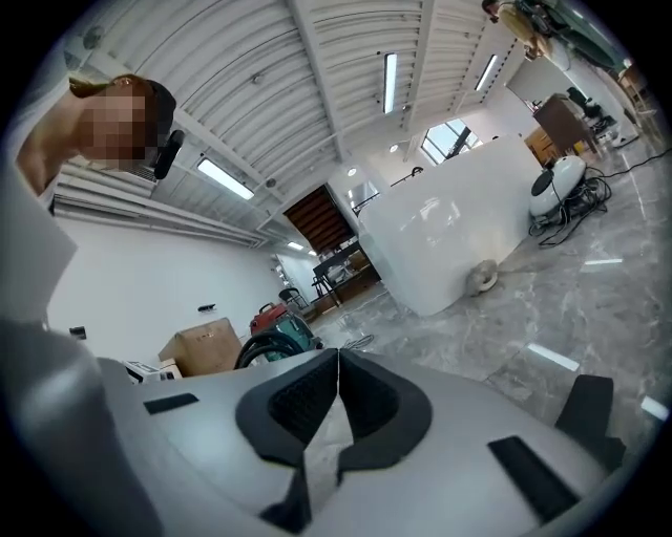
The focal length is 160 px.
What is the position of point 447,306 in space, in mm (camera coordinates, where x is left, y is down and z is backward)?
(-461, 143, -604)

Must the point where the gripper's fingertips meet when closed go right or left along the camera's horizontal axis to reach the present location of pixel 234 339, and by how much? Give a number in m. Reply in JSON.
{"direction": "left", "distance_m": 1.054}

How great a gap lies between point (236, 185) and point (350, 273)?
8.674ft

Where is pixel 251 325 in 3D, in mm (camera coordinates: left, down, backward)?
(570, 332, -913)

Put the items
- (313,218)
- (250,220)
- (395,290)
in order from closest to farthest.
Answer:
1. (395,290)
2. (250,220)
3. (313,218)

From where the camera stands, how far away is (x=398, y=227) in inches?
24.72

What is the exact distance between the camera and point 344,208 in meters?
3.67

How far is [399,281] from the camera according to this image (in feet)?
2.60

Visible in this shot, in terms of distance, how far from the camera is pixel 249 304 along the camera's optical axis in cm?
296.9

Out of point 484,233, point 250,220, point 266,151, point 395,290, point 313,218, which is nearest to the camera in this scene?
point 484,233

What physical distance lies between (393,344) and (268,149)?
3236 millimetres

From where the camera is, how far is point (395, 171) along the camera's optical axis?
5.41m

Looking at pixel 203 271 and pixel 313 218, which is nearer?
pixel 203 271

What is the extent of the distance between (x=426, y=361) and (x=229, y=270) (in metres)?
3.64

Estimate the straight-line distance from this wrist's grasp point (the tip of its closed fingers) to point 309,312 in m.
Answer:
3.27

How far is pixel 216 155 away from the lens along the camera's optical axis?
5.616 ft

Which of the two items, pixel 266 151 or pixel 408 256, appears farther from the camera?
pixel 266 151

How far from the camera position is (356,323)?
124.5 cm

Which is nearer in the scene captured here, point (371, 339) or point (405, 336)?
point (405, 336)

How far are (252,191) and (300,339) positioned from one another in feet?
9.17

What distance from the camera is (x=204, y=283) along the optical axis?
2191 mm

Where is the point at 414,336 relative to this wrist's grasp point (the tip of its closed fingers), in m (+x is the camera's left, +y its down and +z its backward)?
(-0.297, 0.194, -0.468)

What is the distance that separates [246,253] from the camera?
384.1 cm

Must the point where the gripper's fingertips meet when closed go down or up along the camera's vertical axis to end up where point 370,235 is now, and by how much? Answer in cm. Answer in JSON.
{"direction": "up", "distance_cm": 24.9}

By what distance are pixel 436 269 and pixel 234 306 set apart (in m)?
3.11

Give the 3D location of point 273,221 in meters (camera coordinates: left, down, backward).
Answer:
(1.866, -1.442, -4.112)

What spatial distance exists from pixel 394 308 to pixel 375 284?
206.5cm
